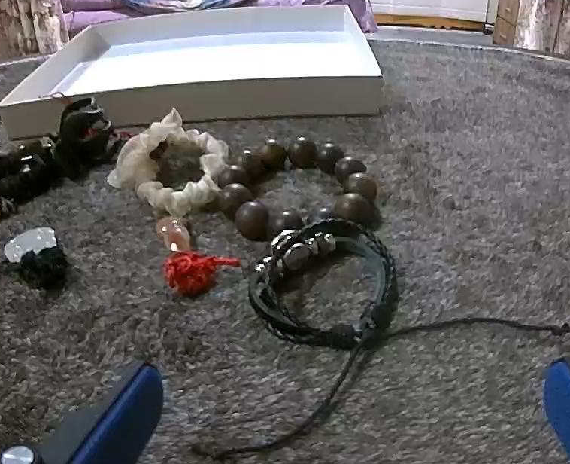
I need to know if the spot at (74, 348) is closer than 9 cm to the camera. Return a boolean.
False

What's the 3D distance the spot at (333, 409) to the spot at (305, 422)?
About 1.2 cm

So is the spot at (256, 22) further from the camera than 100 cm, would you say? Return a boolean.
False

